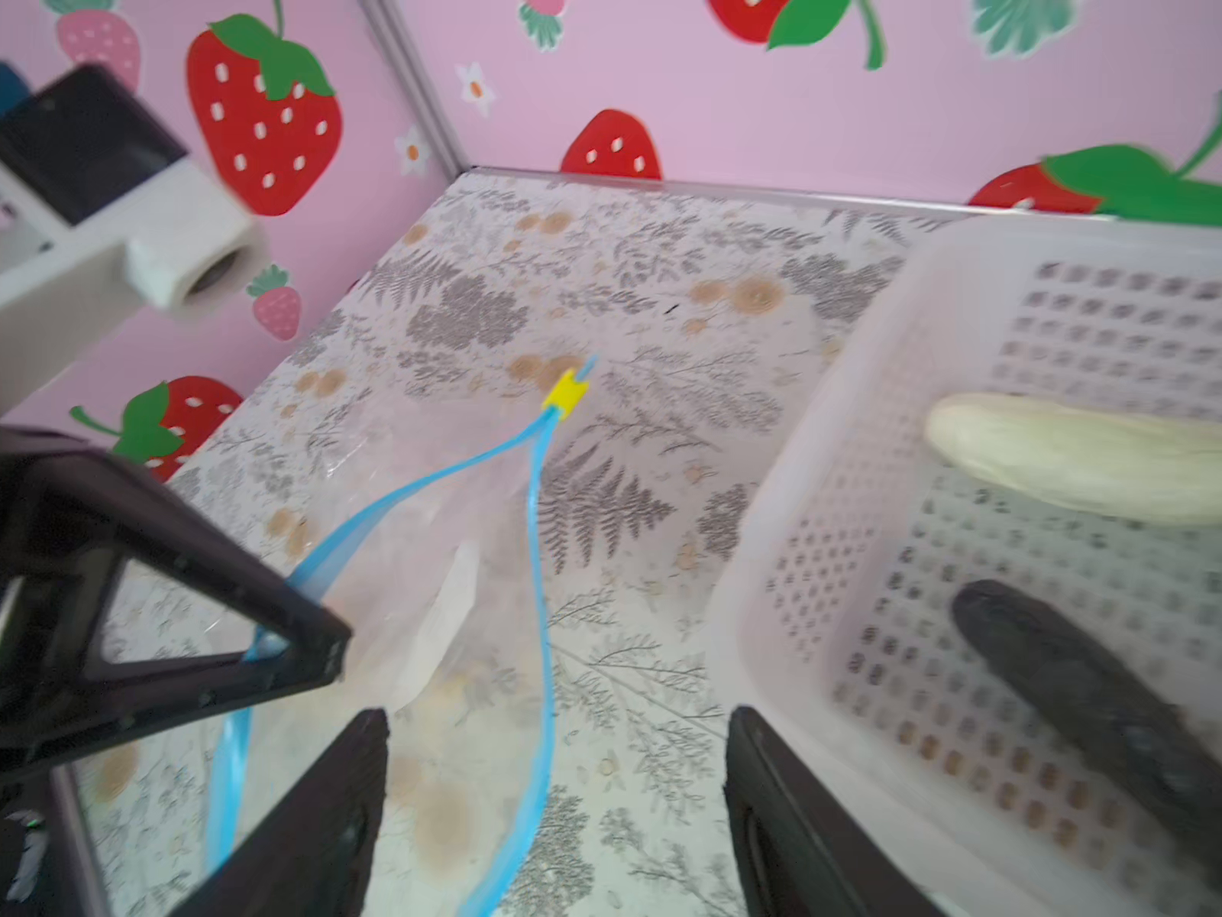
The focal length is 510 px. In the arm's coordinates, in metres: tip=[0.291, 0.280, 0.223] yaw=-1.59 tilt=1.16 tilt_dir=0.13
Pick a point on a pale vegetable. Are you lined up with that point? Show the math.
Pale vegetable: pixel (1132, 466)
Where the gripper would land, going straight down: (692, 826)
Error right in the picture ≈ 0.221 m
Error up in the picture ≈ 0.113 m
Picture right, in the arm's axes = (cos(yaw), sin(yaw)) = (cos(-1.59), sin(-1.59)) = (-0.019, -1.000)
Picture up, in the arm's axes = (-sin(yaw), cos(yaw)) = (1.000, -0.019)
Move = error right × picture right + error up × picture up = 0.221 × (-0.019, -1.000) + 0.113 × (1.000, -0.019) = (0.109, -0.223) m
Goal = tip + move = (0.291, 0.280) + (0.109, -0.223) = (0.400, 0.057) m
Length of the move = √(0.109² + (-0.223)²) = 0.248 m
Lined up (within 0.02 m)? 0.248 ≥ 0.02, so no
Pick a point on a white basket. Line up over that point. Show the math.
White basket: pixel (1126, 316)
Where the gripper would land, going straight down: (692, 826)
Error right in the picture ≈ 0.239 m
Error up in the picture ≈ 0.169 m
Picture right, in the arm's axes = (cos(yaw), sin(yaw)) = (cos(-1.59), sin(-1.59)) = (-0.019, -1.000)
Picture up, in the arm's axes = (-sin(yaw), cos(yaw)) = (1.000, -0.019)
Move = error right × picture right + error up × picture up = 0.239 × (-0.019, -1.000) + 0.169 × (1.000, -0.019) = (0.164, -0.242) m
Goal = tip + move = (0.291, 0.280) + (0.164, -0.242) = (0.455, 0.038) m
Length of the move = √(0.164² + (-0.242)²) = 0.292 m
Lined up before moving (within 0.02 m)? 0.292 ≥ 0.02, so no
